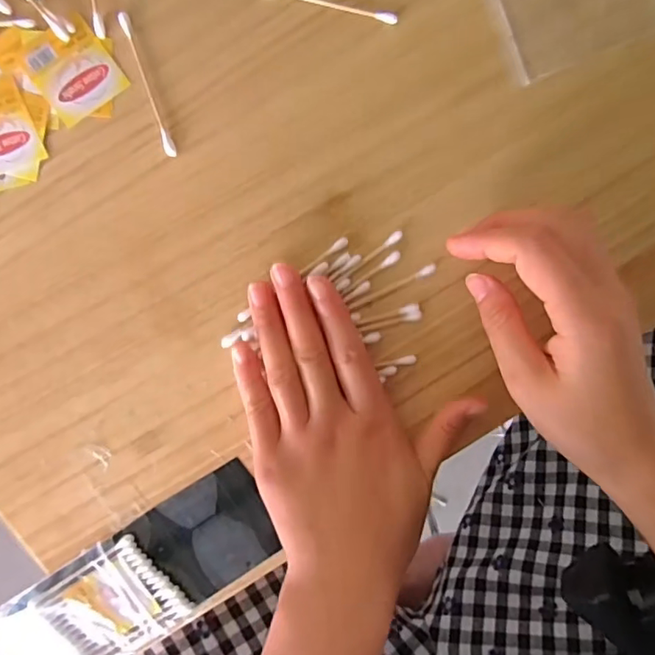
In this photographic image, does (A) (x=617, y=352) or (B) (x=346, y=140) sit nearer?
(A) (x=617, y=352)

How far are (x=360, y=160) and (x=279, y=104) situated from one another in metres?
0.05

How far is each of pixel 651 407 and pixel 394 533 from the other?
13.5 cm

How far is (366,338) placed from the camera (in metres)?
0.29

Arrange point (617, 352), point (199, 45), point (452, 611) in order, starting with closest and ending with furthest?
point (617, 352) → point (199, 45) → point (452, 611)

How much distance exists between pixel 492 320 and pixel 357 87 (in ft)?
0.46

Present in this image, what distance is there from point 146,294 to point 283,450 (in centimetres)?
11.0

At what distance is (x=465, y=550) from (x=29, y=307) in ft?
1.01

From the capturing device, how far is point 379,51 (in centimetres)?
26.6

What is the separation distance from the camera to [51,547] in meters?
0.32

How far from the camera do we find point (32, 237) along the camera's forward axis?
0.956 ft

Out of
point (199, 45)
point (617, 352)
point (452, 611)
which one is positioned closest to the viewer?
point (617, 352)

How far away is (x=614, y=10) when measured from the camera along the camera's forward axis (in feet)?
0.84

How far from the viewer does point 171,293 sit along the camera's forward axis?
291 millimetres

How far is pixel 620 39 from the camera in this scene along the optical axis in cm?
25.8

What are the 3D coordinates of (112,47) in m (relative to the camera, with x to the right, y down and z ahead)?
(-0.106, -0.141, 0.271)

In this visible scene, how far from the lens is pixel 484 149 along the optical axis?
0.27 metres

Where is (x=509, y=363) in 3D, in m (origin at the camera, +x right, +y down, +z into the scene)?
(0.084, 0.016, 0.237)

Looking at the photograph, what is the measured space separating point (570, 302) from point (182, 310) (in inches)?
7.69

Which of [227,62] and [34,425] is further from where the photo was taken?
[34,425]

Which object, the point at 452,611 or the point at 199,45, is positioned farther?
the point at 452,611

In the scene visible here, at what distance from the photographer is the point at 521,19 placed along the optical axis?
261mm

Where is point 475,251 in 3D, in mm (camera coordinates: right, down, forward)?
(71, -36, 243)
